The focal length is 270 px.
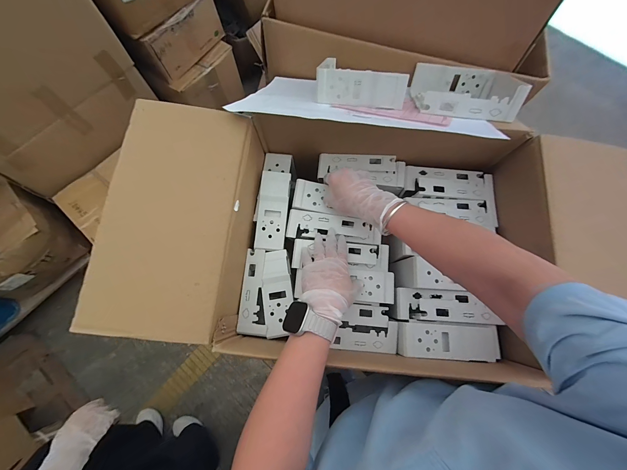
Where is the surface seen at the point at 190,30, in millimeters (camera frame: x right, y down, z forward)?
(-481, -803, 1052)

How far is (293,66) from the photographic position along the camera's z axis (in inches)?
21.89

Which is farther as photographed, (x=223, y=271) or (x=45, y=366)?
(x=45, y=366)

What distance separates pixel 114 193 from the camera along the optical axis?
1.218 feet

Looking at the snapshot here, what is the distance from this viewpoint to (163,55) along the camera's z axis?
103.9 centimetres

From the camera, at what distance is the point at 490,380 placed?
0.338 metres

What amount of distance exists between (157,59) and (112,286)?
42.02 inches

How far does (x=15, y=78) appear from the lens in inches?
30.70

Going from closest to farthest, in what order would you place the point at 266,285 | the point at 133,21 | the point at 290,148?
the point at 266,285
the point at 290,148
the point at 133,21

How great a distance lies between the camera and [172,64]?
42.45 inches

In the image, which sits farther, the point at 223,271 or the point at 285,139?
the point at 285,139

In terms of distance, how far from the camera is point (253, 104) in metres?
0.468

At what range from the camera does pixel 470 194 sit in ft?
1.618

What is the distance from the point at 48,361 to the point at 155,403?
473 mm

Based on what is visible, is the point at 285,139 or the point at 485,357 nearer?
the point at 485,357

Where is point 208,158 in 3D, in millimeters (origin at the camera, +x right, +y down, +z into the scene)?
(-158, -116, 404)

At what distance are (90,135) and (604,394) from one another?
1428 mm

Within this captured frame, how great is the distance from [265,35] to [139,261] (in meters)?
0.480

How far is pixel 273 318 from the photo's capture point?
1.497 ft

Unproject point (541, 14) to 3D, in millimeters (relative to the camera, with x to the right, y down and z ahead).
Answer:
(353, -342, 416)

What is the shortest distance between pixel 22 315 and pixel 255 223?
130.3 centimetres

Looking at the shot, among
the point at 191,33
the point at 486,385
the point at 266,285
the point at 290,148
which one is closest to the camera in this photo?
the point at 486,385

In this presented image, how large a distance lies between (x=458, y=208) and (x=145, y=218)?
20.10 inches
